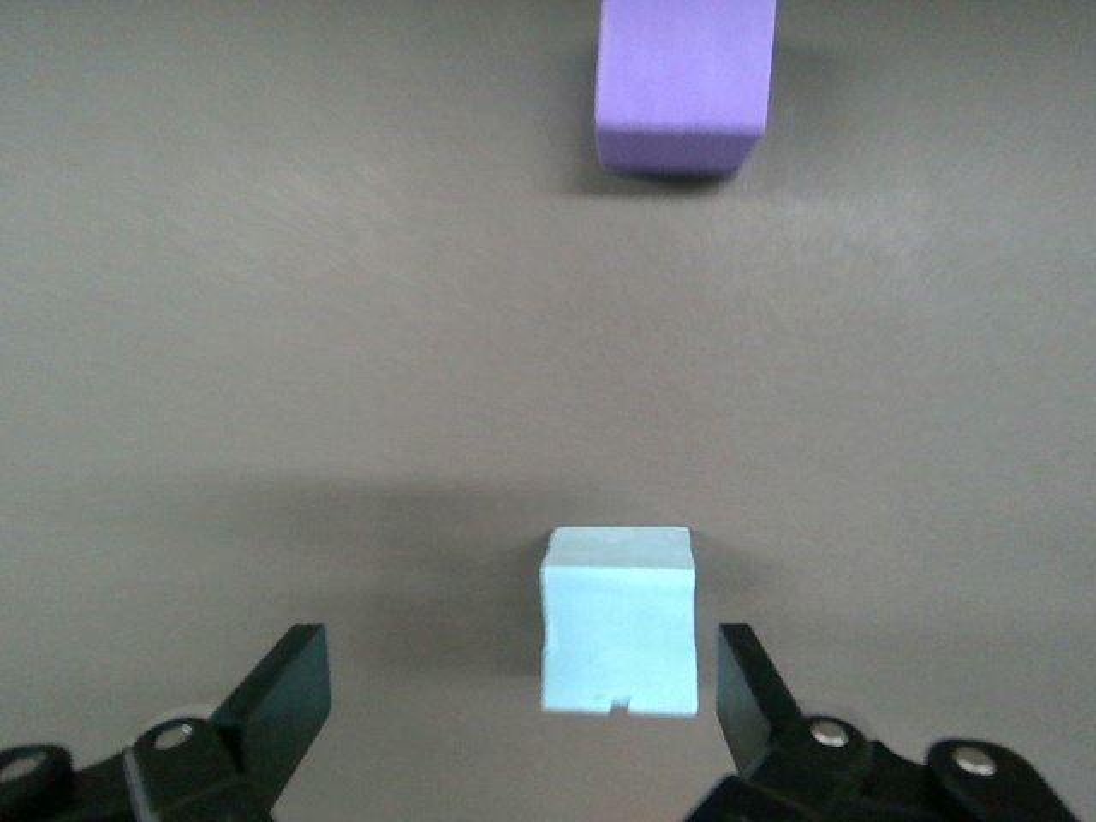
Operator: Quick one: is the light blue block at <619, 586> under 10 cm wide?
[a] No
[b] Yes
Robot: [b]
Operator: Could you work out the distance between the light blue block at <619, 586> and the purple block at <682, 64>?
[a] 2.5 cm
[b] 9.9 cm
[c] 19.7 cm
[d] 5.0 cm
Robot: [c]
